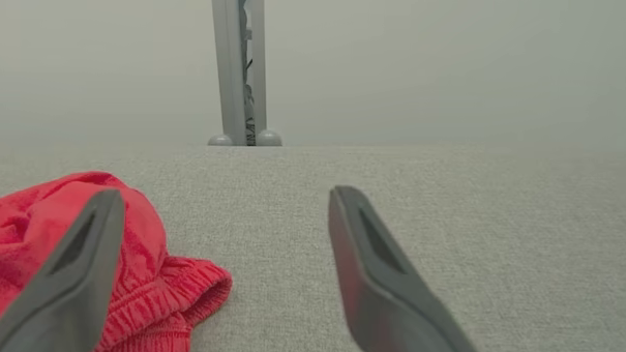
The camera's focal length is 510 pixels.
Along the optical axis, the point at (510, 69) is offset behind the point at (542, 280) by 42.9 cm.
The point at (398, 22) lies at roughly 70.5 cm from the camera.
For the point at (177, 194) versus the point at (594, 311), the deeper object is the point at (177, 194).
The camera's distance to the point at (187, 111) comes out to 75.0 cm.
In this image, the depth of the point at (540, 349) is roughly 26.9 cm.
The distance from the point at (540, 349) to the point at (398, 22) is 52.2 cm.
